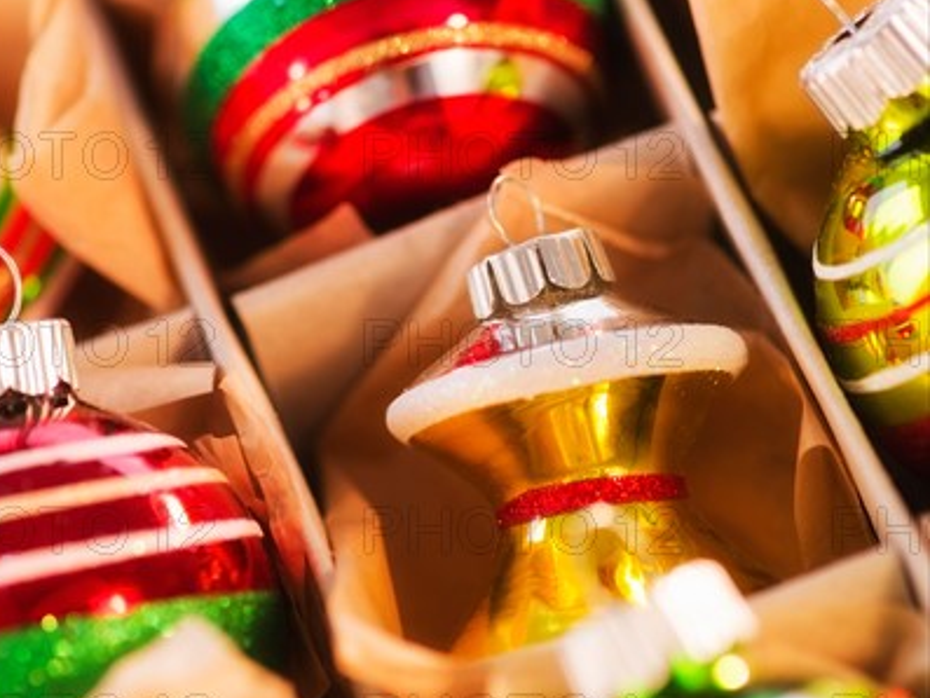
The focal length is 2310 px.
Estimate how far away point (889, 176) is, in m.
0.283
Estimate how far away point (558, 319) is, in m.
0.288
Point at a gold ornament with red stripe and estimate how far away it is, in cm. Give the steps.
Location: (570, 434)
Edges: (537, 204), (575, 621)
Size in pixels = √((575 - 537)² + (621 - 204)²) = 419 px
True size ≈ 5.2 cm
Distance = focal length × true size / size in pixels = 2310 × 5.2 / 419 = 28.7 cm
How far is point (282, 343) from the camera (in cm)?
33.5
